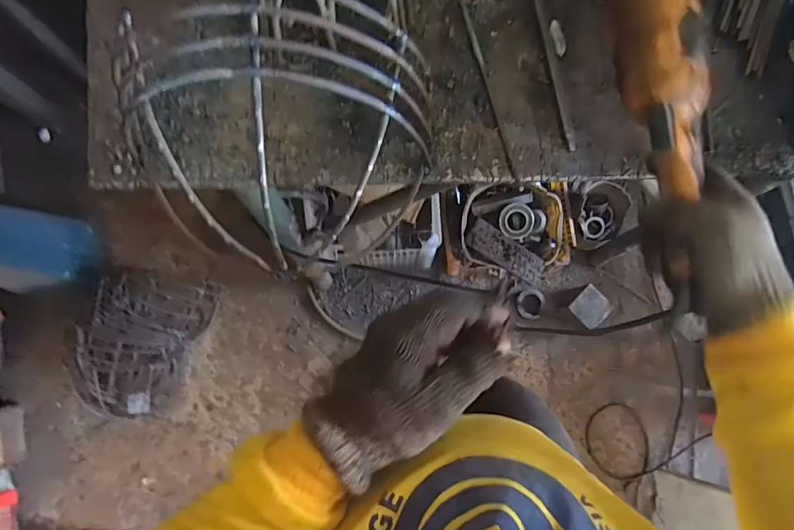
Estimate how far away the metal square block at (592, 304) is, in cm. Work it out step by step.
Opposite edges: (577, 294), (605, 321)
Real size ≈ 10.9 cm
Size in the image = √((605 − 577)² + (321 − 294)²) = 39 px
Focal length ≈ 450 px
Distance = focal length × real size / size in the image = 450 × 10.9 / 39 = 125.8 cm
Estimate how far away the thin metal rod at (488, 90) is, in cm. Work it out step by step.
Opposite edges: (461, 0), (517, 181)
Real size ≈ 18.4 cm
Size in the image = √((517 − 461)² + (181 − 0)²) = 189 px
Distance = focal length × real size / size in the image = 450 × 18.4 / 189 = 43.8 cm
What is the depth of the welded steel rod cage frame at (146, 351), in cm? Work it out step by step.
Opposite edges: (167, 274), (97, 410)
Real size ≈ 38.5 cm
Size in the image = √((167 − 97)² + (410 − 274)²) = 153 px
Distance = focal length × real size / size in the image = 450 × 38.5 / 153 = 113.2 cm
